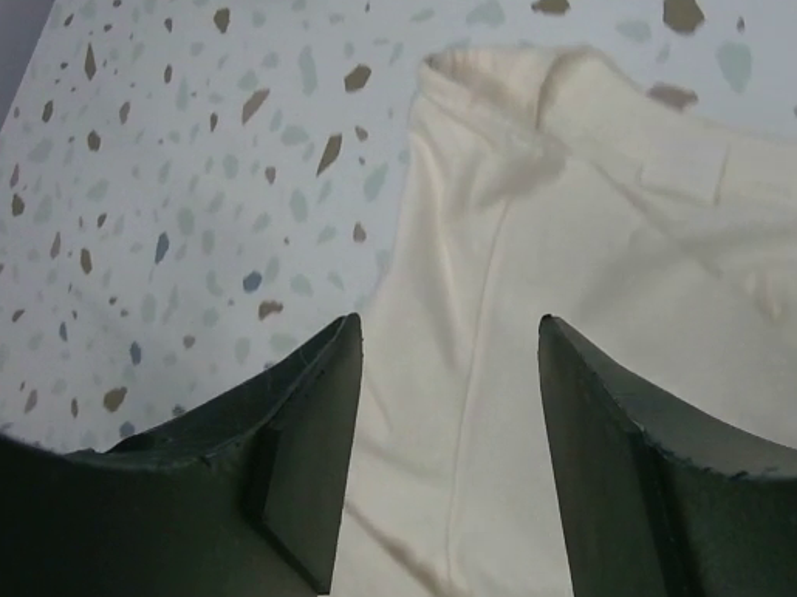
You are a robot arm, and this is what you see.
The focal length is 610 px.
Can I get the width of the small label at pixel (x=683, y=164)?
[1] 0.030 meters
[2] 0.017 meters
1
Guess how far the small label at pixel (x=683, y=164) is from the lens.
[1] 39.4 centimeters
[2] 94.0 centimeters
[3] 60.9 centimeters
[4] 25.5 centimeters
4
